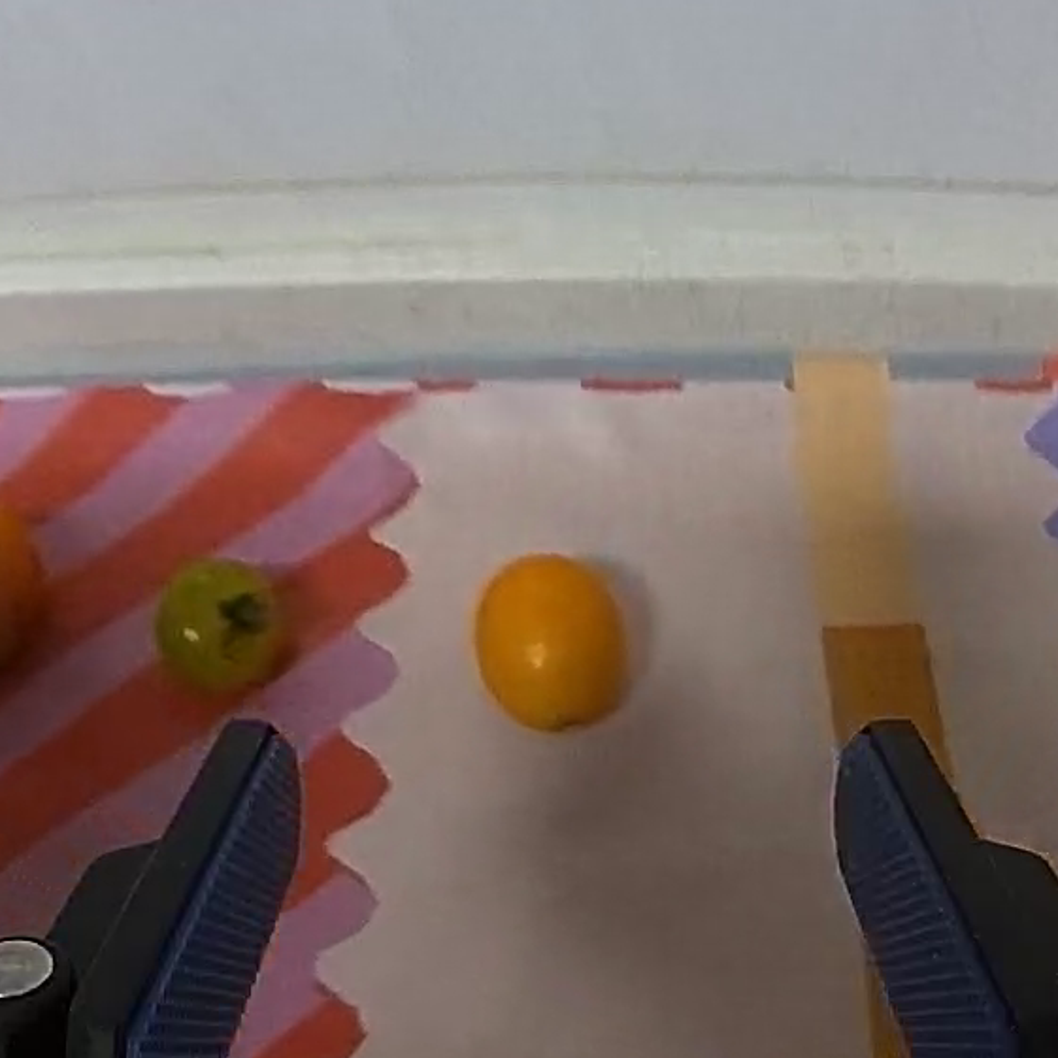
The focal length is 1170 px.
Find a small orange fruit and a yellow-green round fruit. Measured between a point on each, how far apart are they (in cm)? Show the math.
Small orange fruit: at (545, 617), depth: about 22.6 cm
Yellow-green round fruit: at (221, 634), depth: about 23.0 cm
Offset across the image: about 6.7 cm
Depth offset = 23.0 - 22.6 = 0.4 cm
Straight-line distance = sqrt(offset across the image^2 + depth offset^2) = sqrt(6.7^2 + 0.4^2) = 6.7 cm
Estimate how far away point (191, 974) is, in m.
0.08
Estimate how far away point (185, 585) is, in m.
0.24
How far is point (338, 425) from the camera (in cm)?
28.9
